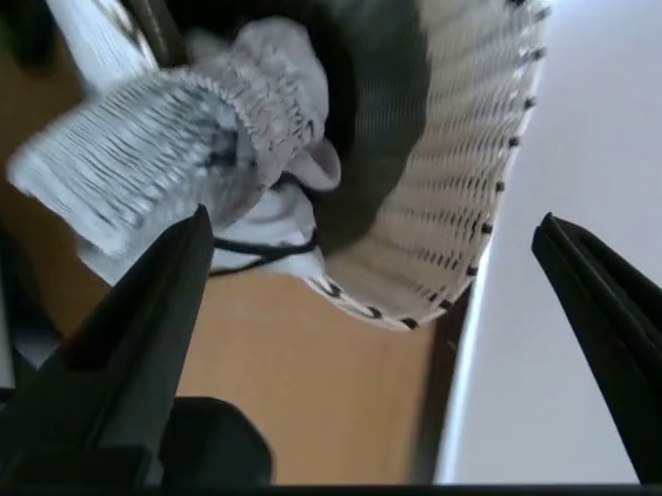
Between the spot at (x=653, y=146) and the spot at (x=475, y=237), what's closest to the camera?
the spot at (x=475, y=237)

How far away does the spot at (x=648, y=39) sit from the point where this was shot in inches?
23.3 in

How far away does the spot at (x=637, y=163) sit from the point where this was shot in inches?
23.3 in

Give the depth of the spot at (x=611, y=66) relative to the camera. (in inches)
24.9 in

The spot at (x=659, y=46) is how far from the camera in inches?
22.8 in

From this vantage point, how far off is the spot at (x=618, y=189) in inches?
23.9 in

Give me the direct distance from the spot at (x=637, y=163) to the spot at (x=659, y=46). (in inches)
6.1 in

